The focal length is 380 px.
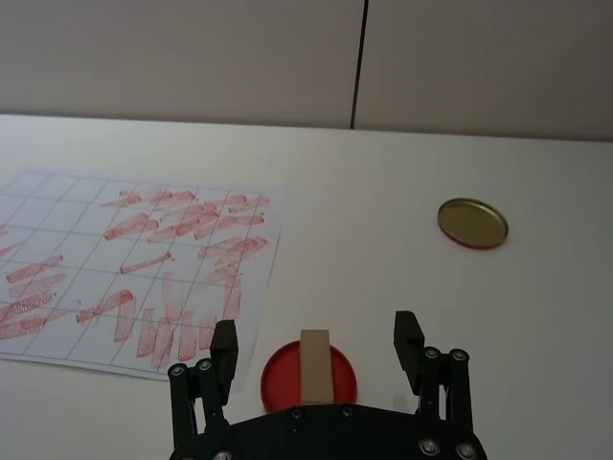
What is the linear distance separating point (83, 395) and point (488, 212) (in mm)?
373

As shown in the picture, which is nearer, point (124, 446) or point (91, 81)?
point (124, 446)

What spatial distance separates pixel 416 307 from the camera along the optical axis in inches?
11.87

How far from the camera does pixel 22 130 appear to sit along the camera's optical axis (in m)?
0.446

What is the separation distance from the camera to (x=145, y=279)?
0.310m

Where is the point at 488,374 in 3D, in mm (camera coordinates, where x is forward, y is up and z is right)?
(266, -102, 131)

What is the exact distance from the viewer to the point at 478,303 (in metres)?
0.306

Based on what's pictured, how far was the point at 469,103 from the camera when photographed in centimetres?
44.9

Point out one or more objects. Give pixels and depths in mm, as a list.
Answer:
- gold round lid (471, 223): 362 mm
- stamp (315, 366): 226 mm

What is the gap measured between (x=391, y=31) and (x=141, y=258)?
337mm

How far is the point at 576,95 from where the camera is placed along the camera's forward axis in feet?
1.421

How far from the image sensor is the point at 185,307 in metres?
0.294

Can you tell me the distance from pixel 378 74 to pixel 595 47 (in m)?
0.224

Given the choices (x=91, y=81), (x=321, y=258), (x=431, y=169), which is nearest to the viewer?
(x=321, y=258)

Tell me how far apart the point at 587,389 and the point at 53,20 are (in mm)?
593

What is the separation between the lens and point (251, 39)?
0.408 metres

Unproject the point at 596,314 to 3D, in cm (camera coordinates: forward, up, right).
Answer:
(30.3, -6.8, 23.7)

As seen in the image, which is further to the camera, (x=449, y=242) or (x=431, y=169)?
(x=431, y=169)
